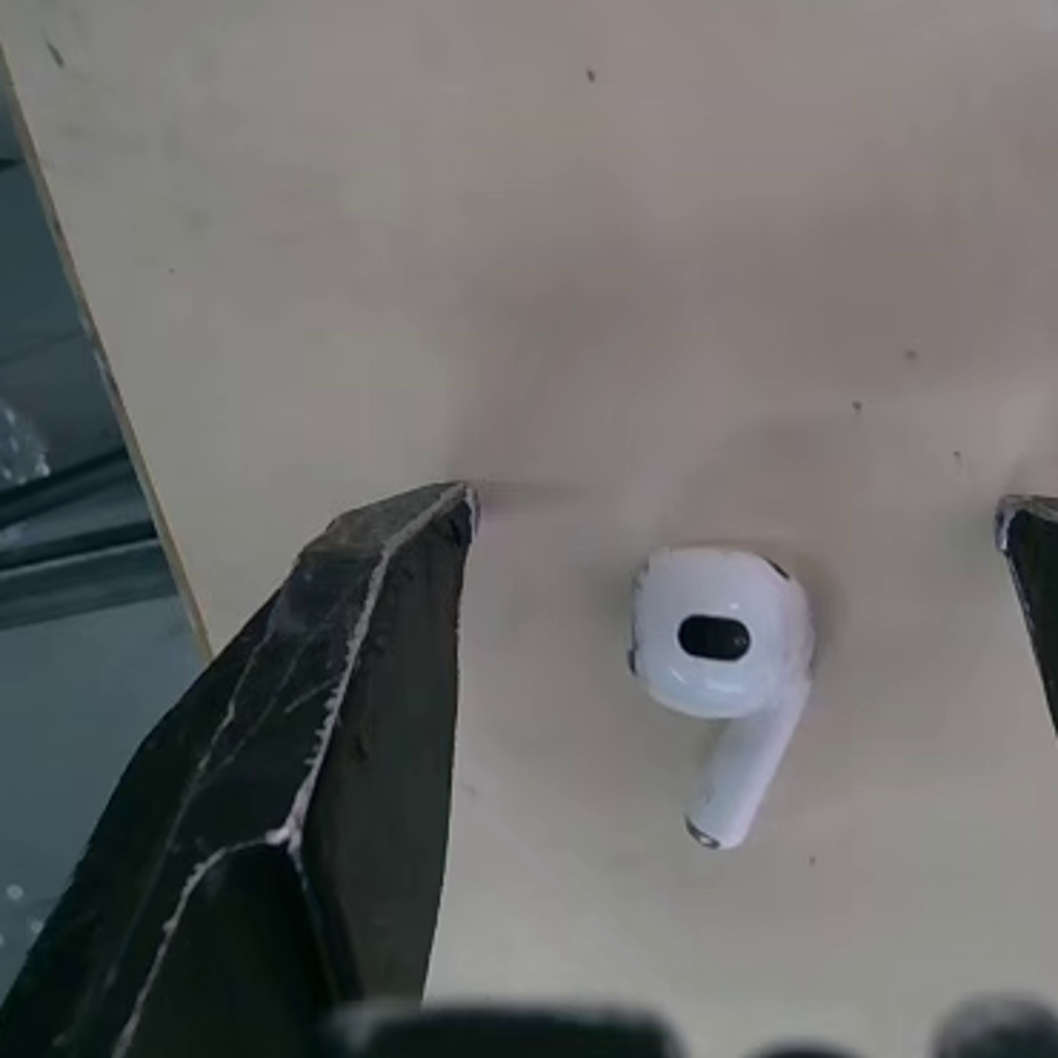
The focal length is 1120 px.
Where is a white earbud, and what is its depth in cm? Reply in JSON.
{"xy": [719, 673], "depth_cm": 10.2}
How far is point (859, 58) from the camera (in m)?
0.092
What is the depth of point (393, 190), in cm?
9.7
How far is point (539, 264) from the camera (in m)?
0.099
